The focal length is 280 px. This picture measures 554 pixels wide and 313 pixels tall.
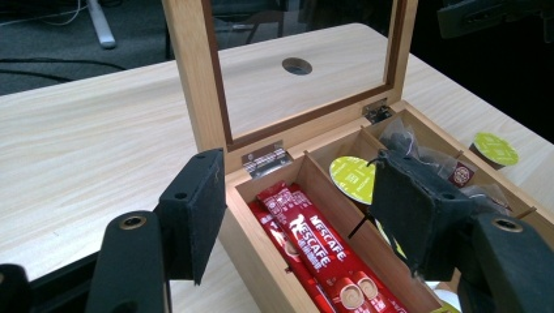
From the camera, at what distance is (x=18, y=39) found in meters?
1.36

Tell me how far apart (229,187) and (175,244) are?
0.13 metres

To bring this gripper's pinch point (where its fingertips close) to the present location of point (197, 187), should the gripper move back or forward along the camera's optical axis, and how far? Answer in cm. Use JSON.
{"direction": "back", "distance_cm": 3.6}

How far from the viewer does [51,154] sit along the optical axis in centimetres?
28.0

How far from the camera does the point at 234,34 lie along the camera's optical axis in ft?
0.61

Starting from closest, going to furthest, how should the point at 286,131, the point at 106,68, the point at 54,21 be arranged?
the point at 286,131 < the point at 106,68 < the point at 54,21

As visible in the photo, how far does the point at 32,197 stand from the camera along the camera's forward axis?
248 millimetres

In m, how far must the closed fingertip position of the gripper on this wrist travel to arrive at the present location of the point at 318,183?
0.12

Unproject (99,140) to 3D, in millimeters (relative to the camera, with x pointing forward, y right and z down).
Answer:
(300, -188, -18)

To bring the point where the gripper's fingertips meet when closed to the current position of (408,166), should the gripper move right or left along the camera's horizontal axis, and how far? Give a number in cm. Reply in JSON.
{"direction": "right", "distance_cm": 3.3}

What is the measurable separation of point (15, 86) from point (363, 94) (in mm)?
1479

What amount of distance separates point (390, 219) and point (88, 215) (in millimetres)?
255

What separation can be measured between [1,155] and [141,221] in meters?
0.31

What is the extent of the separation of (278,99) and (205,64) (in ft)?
0.23

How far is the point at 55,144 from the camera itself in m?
0.29

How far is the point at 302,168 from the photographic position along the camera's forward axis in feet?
0.79

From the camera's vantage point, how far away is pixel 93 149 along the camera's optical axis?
0.29 m

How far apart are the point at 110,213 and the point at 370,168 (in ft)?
0.76

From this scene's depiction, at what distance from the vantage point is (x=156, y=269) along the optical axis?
2.06 inches

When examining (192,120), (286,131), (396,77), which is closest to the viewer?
(192,120)

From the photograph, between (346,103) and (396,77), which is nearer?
(346,103)

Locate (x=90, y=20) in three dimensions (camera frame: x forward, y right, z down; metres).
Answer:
(1.576, -1.044, -0.766)

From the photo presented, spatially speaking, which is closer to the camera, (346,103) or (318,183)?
(318,183)

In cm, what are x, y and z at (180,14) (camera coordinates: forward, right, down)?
(14.9, -5.1, -7.5)

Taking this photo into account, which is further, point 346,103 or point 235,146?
point 346,103

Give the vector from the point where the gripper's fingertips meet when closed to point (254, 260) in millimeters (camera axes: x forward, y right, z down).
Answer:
(72, -25, 61)

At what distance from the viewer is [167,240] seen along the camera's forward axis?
0.07m
